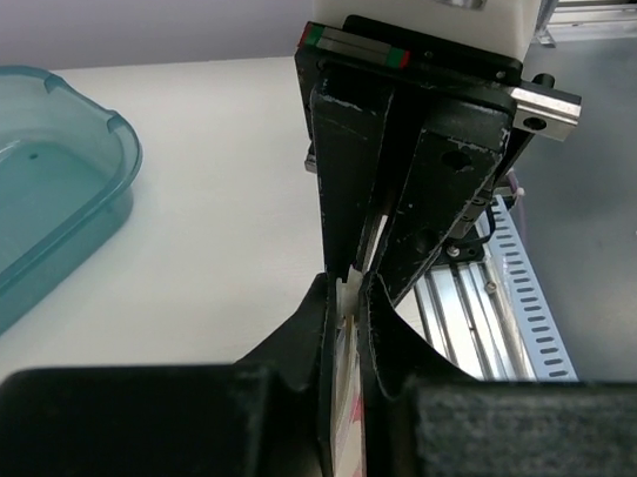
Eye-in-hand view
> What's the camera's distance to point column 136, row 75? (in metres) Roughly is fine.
0.63 m.
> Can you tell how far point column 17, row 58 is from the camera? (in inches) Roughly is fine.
26 in.
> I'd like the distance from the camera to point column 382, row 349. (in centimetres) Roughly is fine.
9 cm.
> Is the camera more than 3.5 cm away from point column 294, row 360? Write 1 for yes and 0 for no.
1
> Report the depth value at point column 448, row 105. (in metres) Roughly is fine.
0.11 m.
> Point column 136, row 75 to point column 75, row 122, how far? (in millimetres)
146 mm.
